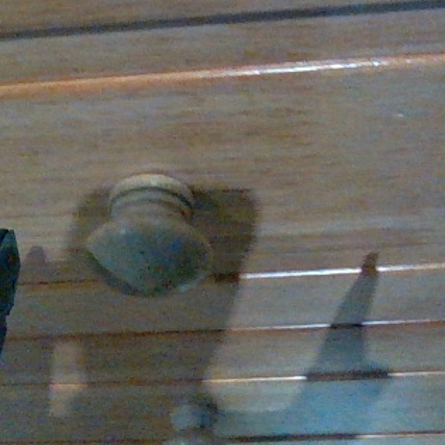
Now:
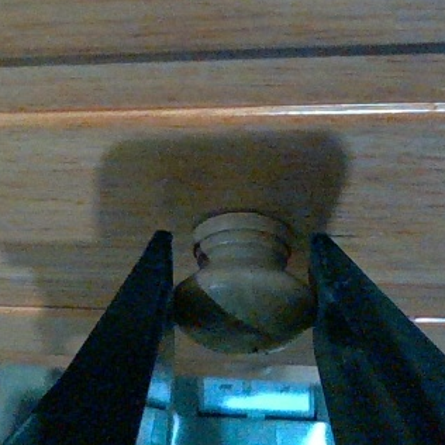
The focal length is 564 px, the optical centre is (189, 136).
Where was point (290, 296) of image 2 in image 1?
moved
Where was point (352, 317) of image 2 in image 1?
on the gripper
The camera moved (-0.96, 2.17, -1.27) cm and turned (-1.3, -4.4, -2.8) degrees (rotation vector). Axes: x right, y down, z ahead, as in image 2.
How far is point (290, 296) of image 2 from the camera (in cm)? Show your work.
In image 1: it moved, so can't triangulate
Depth by eye ≈ 8.7 cm
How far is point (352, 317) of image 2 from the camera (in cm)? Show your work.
In image 1: it moves with the camera, so can't triangulate
Depth by eye ≈ 7.7 cm
